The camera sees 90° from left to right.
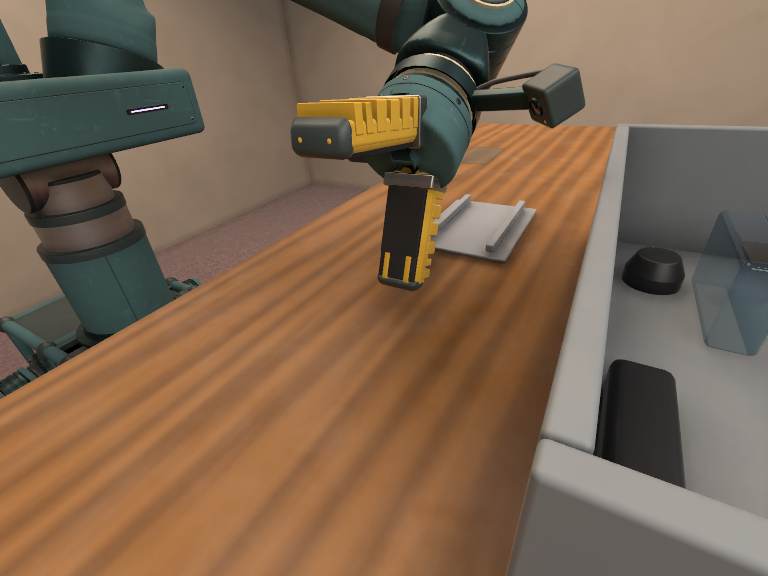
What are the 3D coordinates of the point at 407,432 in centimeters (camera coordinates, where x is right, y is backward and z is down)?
(1.3, -20.7, 7.8)

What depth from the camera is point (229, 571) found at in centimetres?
15.6

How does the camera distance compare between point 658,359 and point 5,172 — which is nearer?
point 658,359

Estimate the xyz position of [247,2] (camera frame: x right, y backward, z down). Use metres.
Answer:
(-0.857, -2.399, -1.792)

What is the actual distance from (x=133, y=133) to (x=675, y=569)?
721mm

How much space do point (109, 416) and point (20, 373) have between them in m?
0.785

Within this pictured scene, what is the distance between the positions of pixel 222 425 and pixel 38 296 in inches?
87.07

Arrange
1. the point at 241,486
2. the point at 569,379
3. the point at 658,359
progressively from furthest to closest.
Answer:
the point at 658,359, the point at 241,486, the point at 569,379

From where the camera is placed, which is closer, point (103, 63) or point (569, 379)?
point (569, 379)

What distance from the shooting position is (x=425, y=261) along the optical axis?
0.273m

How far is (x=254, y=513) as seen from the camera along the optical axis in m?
0.176

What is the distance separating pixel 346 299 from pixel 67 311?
0.839 metres

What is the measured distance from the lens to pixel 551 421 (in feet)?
0.259

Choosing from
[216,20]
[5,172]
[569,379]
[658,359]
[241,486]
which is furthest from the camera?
[216,20]

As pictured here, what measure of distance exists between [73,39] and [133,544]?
68.9cm

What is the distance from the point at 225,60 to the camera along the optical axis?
7.734ft

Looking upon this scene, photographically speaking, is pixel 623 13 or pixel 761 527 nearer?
pixel 761 527

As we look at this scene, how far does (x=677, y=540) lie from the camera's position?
0.199 feet

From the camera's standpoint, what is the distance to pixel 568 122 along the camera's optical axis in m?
2.121

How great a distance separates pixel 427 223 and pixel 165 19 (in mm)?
2519

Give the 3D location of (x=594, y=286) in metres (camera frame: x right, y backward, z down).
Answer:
(0.066, -0.120, 0.000)

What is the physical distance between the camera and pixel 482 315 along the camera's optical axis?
29.2 centimetres

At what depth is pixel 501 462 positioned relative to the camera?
0.621 feet
